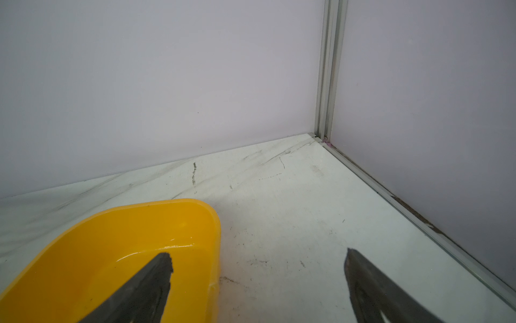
Give the depth of the tub @ (112,252) relative to the camera. I need it in inches. Leave out the unit.
8.1
How far must the arm move sideways so the gripper is aligned with the tub @ (112,252) (inches)? Leave out the unit. Use signs: + is right.
-6.3
